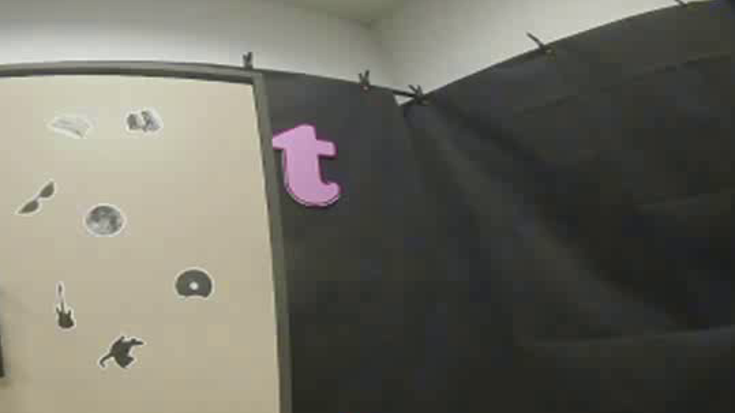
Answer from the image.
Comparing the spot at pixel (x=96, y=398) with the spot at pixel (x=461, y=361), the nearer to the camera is the spot at pixel (x=96, y=398).
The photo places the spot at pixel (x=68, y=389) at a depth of fourteen inches.
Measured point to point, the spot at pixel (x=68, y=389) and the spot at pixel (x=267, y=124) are eighteen inches apart.
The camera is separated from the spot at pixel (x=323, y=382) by forty-two inches.
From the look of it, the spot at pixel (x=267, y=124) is twenty-three inches from the camera.
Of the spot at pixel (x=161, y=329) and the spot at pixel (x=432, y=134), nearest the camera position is the spot at pixel (x=161, y=329).
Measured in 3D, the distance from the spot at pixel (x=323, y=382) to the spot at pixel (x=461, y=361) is eighteen inches.
